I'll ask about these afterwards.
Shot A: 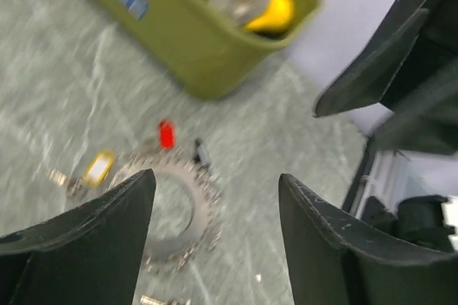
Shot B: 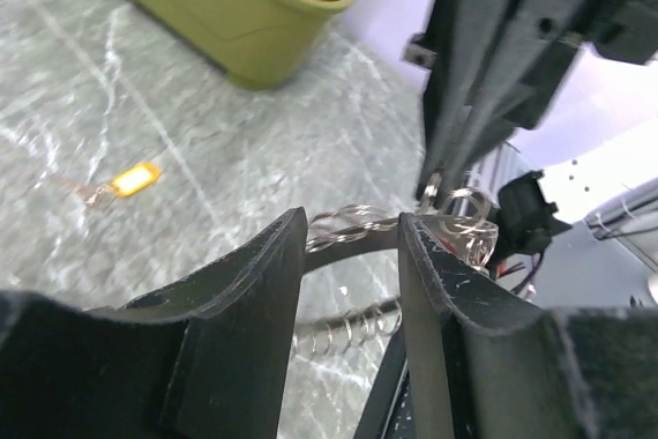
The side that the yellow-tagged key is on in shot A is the left.
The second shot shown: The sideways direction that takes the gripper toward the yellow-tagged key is left.
